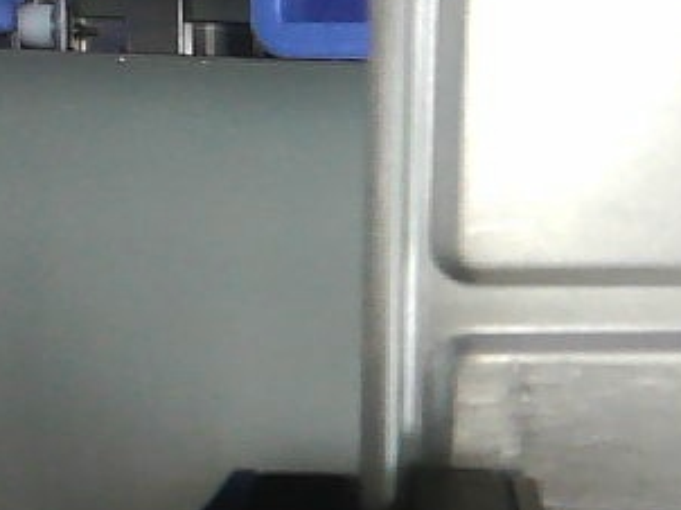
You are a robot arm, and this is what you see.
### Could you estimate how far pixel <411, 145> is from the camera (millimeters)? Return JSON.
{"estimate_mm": 117}

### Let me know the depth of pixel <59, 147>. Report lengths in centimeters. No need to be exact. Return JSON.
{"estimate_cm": 91}

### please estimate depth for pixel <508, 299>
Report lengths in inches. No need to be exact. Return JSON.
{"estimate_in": 5}

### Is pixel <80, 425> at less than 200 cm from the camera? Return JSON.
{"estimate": true}

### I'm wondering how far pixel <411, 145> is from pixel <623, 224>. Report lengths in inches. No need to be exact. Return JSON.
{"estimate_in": 1}

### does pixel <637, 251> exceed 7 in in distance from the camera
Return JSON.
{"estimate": false}

